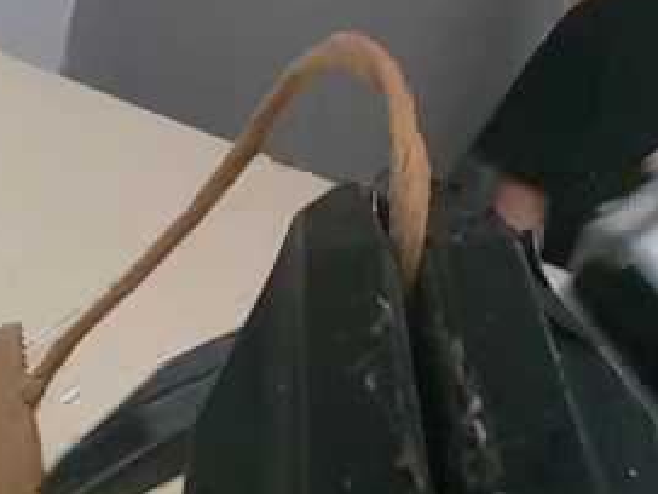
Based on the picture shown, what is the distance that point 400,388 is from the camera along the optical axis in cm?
6.4

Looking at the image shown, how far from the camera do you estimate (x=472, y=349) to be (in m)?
0.07

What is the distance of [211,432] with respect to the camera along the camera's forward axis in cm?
6.8

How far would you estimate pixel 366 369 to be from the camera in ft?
0.21

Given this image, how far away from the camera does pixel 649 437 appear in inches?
2.57

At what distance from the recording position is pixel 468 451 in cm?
6.2

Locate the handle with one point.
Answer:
(327, 54)
